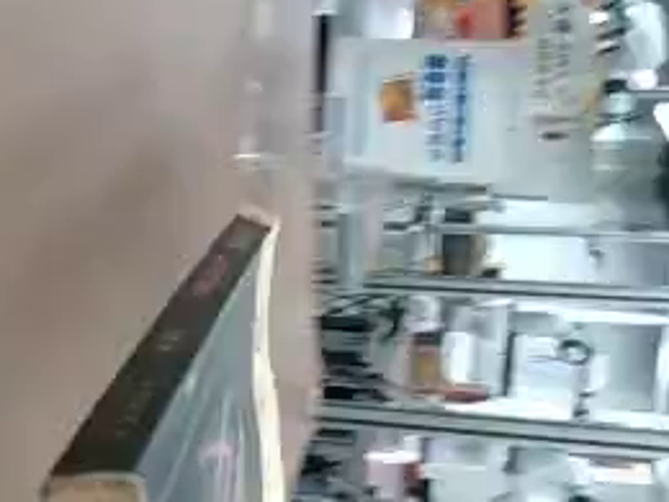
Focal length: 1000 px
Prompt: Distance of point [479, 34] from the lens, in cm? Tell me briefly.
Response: Estimated at 128cm.

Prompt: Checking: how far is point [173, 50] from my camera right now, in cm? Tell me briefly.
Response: Depth: 90cm.

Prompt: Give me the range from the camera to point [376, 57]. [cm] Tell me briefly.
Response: Somewhere near 123cm.

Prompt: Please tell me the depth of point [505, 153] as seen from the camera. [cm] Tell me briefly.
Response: 123cm from the camera.

